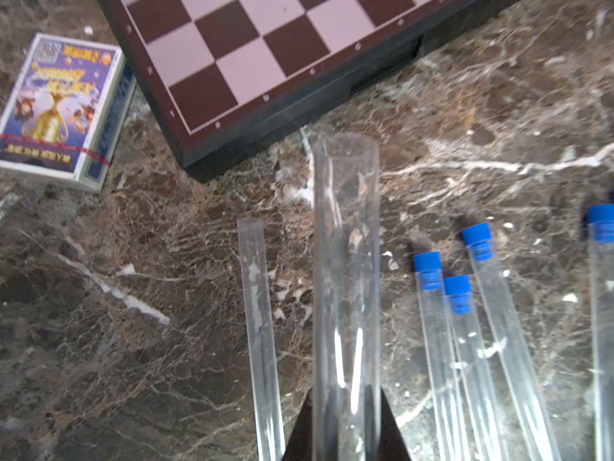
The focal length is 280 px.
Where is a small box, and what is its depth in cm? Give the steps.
Position in the image: (62, 118)
Edges: (41, 179), (87, 41)
Apparent size = sqrt((87 - 41)^2 + (179 - 41)^2) = 145 px
Real size: about 9.1 cm
Depth = focal length * real size / apparent size = 280 * 9.1 / 145 = 17.6 cm
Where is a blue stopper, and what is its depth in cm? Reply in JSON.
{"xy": [475, 235], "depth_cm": 16.7}
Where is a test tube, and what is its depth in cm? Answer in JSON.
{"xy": [495, 292], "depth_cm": 17.1}
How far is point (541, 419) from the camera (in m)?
0.159
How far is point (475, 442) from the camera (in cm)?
15.6
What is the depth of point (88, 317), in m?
0.169
